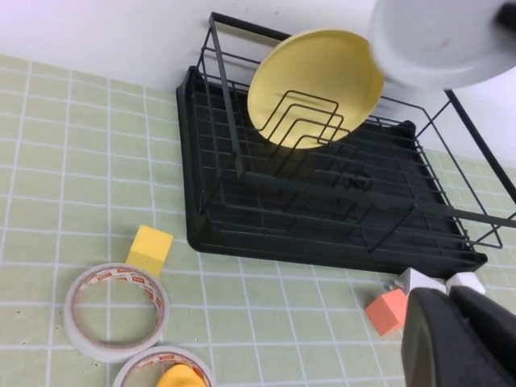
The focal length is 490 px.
<question>With the origin at the tape roll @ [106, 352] and x increasing to the left in the image, is the orange cube @ [385, 312]'s x coordinate positive or negative?</question>
<answer>negative</answer>
<question>Moving the orange cube @ [385, 312] away from the photo's centre by pushing: which side is the pusher on, right or left?</question>
<answer>left</answer>
